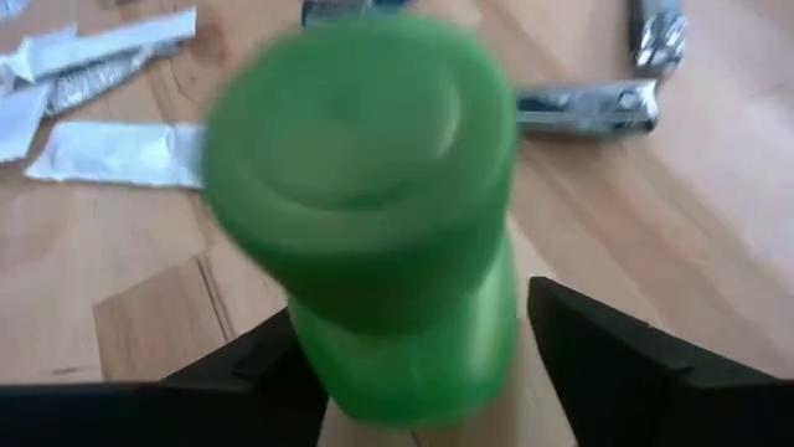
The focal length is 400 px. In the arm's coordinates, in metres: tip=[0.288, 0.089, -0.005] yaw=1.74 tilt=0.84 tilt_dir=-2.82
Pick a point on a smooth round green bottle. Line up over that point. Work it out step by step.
Smooth round green bottle: at (356, 163)
Going straight down, the gripper lands at: (443, 292)
Gap right in the picture ≈ -0.006 m
Gap up in the picture ≈ -0.003 m
Picture right, in the arm's axes = (cos(yaw), sin(yaw)) = (cos(1.74), sin(1.74)) = (-0.168, 0.986)
Picture up, in the arm's axes = (-sin(yaw), cos(yaw)) = (-0.986, -0.168)
Move = gap right · picture right + gap up · picture up = -0.006 · (-0.168, 0.986) + (-0.003) · (-0.986, -0.168) = (0.004, -0.005) m
Target = tip + move = (0.288, 0.089) + (0.004, -0.005) = (0.292, 0.084) m
Distance to move = √(0.004² + (-0.005)²) = 0.006 m
Lined up to begin with (within 0.02 m)? 0.006 < 0.02, so yes
